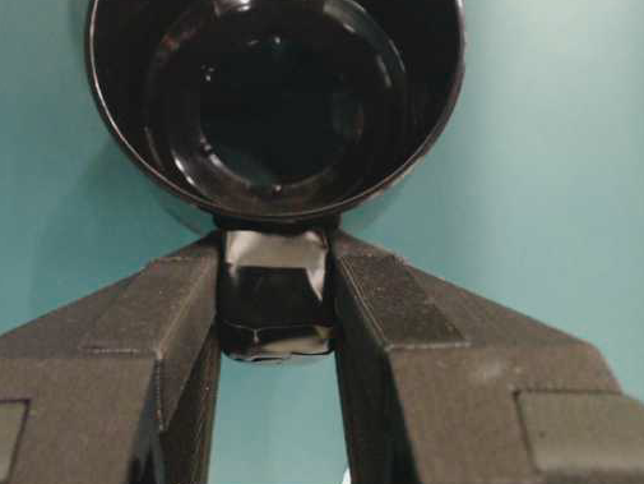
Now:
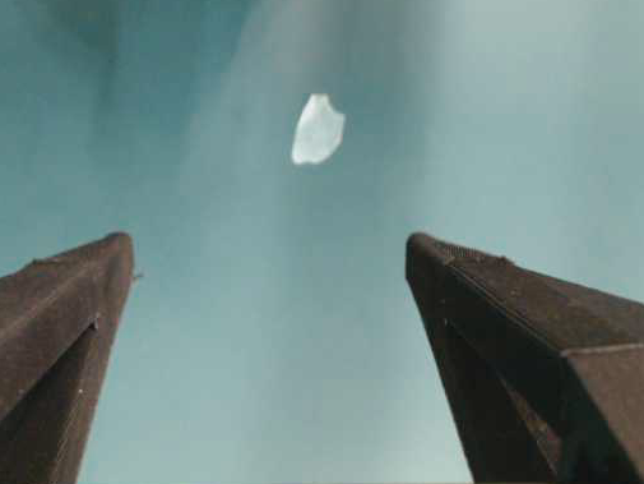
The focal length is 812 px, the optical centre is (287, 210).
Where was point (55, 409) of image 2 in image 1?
on the gripper
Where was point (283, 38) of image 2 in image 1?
[316, 399]
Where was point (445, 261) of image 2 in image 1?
on the gripper
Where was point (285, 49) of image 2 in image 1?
[318, 410]
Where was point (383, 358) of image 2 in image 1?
out of view
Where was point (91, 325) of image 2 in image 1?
on the gripper
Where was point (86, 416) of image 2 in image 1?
on the gripper
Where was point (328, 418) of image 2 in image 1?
out of view
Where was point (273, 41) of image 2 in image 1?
[306, 403]
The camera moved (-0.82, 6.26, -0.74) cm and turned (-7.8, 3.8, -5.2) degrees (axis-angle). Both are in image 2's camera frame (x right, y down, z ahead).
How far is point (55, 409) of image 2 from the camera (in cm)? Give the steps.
In image 1: it moves with the camera, so can't triangulate
Depth by eye ~ 13.0 cm
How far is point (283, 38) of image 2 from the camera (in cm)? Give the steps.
In image 1: (316, 399)
Lens distortion: small
Without the rotation = (316, 399) rotated by (7.8, -3.8, 5.2) degrees = (250, 285)
Shift in y = 285 - 38 = 247 px
Pixels from centre = 285 - 210 = 75 px
Depth = (focal length * move down - pixels from centre * move ahead) / shift = (812 * 6.26 - 75 * (-0.74)) / 247 = (5083.12 - (-55.5)) / 247 = 5138.62 / 247 = 20.8 cm
